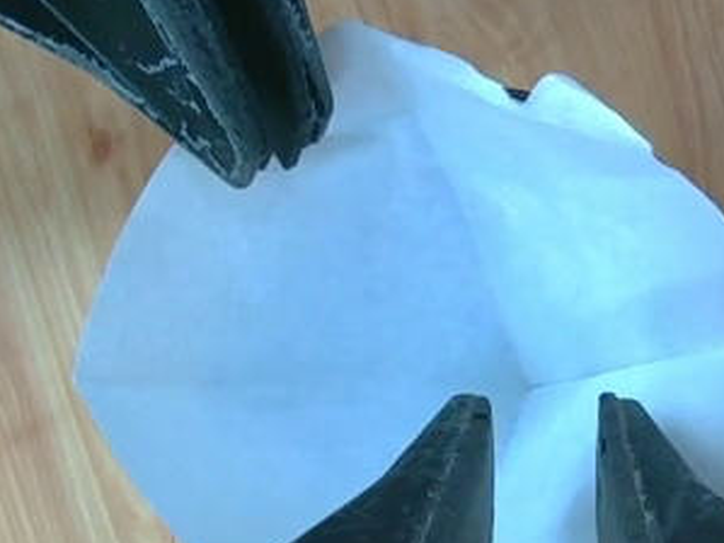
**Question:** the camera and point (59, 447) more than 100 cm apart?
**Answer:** no

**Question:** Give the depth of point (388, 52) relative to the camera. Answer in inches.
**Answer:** From where the picture was taken, point (388, 52) is about 6.6 in away.

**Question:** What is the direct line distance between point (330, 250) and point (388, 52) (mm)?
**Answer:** Measured point to point, point (330, 250) and point (388, 52) are 35 mm apart.

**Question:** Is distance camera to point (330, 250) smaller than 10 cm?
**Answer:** no

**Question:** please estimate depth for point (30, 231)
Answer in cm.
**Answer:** The camera sees point (30, 231) at a depth of 47.9 cm.

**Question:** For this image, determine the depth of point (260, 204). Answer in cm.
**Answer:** From the lens, point (260, 204) is about 17.7 cm away.

